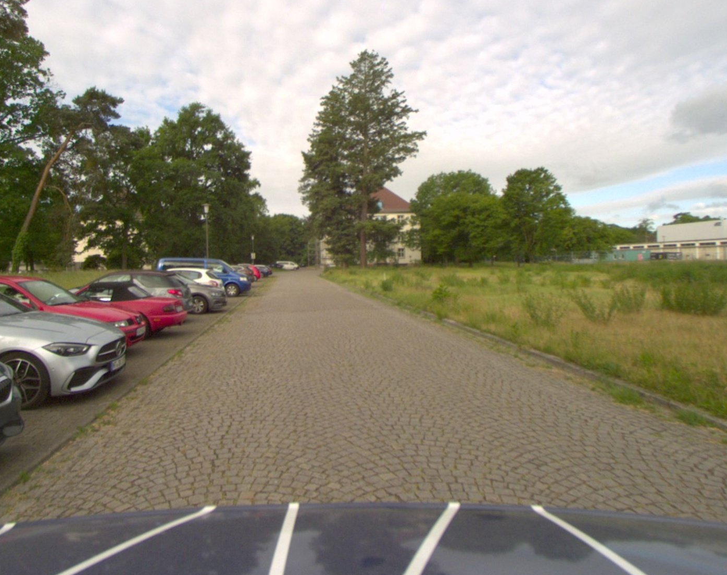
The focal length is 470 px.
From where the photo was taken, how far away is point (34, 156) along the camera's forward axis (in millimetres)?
46075

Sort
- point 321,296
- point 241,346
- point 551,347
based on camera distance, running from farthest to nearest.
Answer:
point 321,296
point 241,346
point 551,347

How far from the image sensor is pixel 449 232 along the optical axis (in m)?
70.6

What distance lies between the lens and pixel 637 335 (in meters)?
9.99

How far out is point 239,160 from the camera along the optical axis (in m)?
72.1

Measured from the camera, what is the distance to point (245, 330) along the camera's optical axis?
464 inches

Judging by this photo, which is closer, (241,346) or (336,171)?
(241,346)

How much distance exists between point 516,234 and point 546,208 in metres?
3.97

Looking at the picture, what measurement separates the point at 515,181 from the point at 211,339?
52289 mm

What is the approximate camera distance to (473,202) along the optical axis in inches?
2631

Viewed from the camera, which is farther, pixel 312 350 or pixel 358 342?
pixel 358 342

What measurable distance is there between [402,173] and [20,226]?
44.1 meters

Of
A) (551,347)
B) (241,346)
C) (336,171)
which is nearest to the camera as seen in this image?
(551,347)

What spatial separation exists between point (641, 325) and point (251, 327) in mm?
8993

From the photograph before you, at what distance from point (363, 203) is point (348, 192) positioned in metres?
3.55

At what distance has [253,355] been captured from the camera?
8.64m

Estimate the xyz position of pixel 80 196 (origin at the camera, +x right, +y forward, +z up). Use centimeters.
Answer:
(-2842, 4361, 910)

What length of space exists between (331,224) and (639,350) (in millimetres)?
57180

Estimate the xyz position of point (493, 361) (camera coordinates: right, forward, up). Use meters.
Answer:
(2.04, 8.19, -1.19)

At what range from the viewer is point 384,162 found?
60.4m

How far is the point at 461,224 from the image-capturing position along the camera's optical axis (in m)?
70.4

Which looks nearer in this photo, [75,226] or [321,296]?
[321,296]

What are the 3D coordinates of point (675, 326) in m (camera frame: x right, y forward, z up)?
(6.27, 10.84, -0.77)
